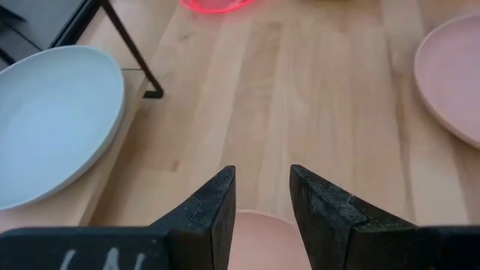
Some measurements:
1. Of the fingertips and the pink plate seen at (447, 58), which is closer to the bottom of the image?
The fingertips.
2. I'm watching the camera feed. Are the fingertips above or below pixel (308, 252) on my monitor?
Above.
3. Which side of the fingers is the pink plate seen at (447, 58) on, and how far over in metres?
0.228m right.
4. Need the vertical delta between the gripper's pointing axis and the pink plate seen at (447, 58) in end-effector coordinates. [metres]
0.046m up.
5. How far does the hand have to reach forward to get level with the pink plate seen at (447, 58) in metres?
~0.198m.
